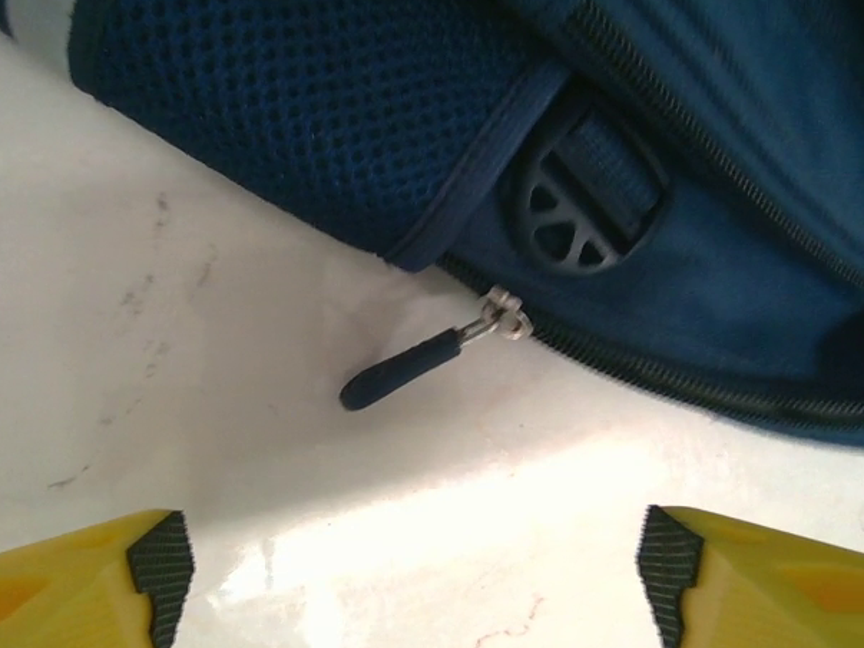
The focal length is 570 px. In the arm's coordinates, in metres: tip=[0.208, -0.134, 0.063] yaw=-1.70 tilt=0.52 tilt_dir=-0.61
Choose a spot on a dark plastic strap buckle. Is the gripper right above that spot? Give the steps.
Dark plastic strap buckle: pixel (575, 221)
Where the gripper would land: (371, 468)
Error right in the image ~ 0.046 m
Error up in the image ~ 0.057 m
Image right, in the arm's axes = (cos(yaw), sin(yaw)) = (cos(-1.70), sin(-1.70)) = (-0.129, -0.992)
Image up, in the arm's axes = (-sin(yaw), cos(yaw)) = (0.992, -0.129)
Move = error right * image right + error up * image up = 0.046 * (-0.129, -0.992) + 0.057 * (0.992, -0.129) = (0.051, -0.053) m
Goal = tip + move = (0.208, -0.134) + (0.051, -0.053) = (0.259, -0.187) m
Length of the move = sqrt(0.051**2 + (-0.053)**2) = 0.074 m
Lined up (within 0.02 m)? 0.074 >= 0.02, so no
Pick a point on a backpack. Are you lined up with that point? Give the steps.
Backpack: pixel (366, 95)
Where the gripper would land: (371, 468)
Error right in the image ~ -0.004 m
Error up in the image ~ 0.080 m
Image right, in the arm's axes = (cos(yaw), sin(yaw)) = (cos(-1.70), sin(-1.70)) = (-0.129, -0.992)
Image up, in the arm's axes = (-sin(yaw), cos(yaw)) = (0.992, -0.129)
Move = error right * image right + error up * image up = -0.004 * (-0.129, -0.992) + 0.080 * (0.992, -0.129) = (0.080, -0.006) m
Goal = tip + move = (0.208, -0.134) + (0.080, -0.006) = (0.288, -0.140) m
Length of the move = sqrt(0.080**2 + (-0.006)**2) = 0.080 m
Lined up (within 0.02 m)? 0.080 >= 0.02, so no
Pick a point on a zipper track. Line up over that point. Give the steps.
Zipper track: pixel (652, 374)
Where the gripper would land: (371, 468)
Error right in the image ~ 0.074 m
Error up in the image ~ 0.020 m
Image right, in the arm's axes = (cos(yaw), sin(yaw)) = (cos(-1.70), sin(-1.70)) = (-0.129, -0.992)
Image up, in the arm's axes = (-sin(yaw), cos(yaw)) = (0.992, -0.129)
Move = error right * image right + error up * image up = 0.074 * (-0.129, -0.992) + 0.020 * (0.992, -0.129) = (0.010, -0.076) m
Goal = tip + move = (0.208, -0.134) + (0.010, -0.076) = (0.218, -0.210) m
Length of the move = sqrt(0.010**2 + (-0.076)**2) = 0.077 m
Already lined up (within 0.02 m)? 0.077 >= 0.02, so no
